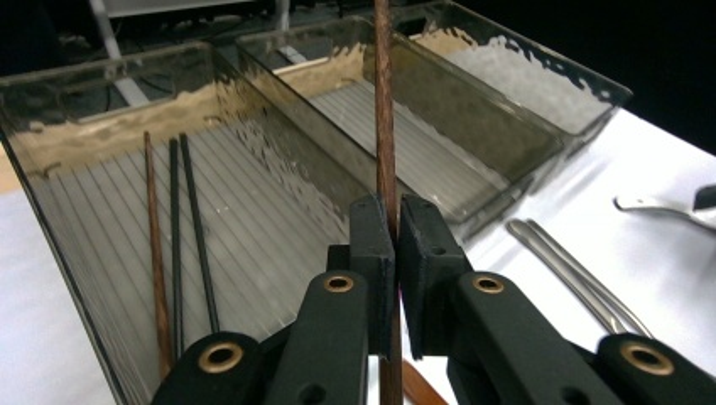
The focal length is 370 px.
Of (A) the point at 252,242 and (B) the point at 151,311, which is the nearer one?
(B) the point at 151,311

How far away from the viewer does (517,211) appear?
0.347 meters

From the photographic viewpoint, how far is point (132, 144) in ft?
1.036

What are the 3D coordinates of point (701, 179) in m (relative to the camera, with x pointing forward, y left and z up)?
(0.426, -0.402, 0.027)

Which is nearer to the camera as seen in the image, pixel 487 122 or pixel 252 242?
pixel 252 242

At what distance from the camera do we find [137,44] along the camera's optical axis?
159.1 centimetres

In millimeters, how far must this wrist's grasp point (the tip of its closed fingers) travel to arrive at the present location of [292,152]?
179

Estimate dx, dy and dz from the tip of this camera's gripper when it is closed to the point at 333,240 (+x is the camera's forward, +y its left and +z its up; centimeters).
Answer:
(17.4, 2.9, -2.2)

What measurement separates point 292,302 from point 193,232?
0.309 ft

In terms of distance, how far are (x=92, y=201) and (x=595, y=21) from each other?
1080 mm

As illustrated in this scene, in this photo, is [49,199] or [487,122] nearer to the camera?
[49,199]

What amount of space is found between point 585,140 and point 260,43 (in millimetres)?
329

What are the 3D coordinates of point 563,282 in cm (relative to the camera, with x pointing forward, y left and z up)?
(29.9, -16.8, -6.6)

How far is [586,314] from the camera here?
0.282 metres

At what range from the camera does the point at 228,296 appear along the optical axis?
24.4 cm

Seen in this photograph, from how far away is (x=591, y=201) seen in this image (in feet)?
1.229

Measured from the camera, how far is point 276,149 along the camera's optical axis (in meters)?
0.296

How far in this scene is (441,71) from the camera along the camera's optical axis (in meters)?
0.358

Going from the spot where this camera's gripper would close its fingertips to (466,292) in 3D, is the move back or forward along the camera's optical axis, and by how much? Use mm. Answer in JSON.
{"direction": "back", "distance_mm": 45}

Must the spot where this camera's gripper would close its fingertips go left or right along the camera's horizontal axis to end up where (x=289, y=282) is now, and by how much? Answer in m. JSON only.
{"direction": "left", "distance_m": 0.058}

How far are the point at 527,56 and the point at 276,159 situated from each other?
0.344m

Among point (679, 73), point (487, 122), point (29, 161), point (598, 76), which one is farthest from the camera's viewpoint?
point (679, 73)

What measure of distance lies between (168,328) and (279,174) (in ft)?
0.471

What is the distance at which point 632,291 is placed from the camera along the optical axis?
1.004 ft

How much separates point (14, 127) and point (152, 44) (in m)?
1.640

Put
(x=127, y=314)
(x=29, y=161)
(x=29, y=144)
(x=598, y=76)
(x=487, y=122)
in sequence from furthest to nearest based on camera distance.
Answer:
(x=598, y=76) → (x=487, y=122) → (x=29, y=144) → (x=29, y=161) → (x=127, y=314)

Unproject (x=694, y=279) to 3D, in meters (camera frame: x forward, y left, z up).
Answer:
(0.325, -0.301, -0.069)
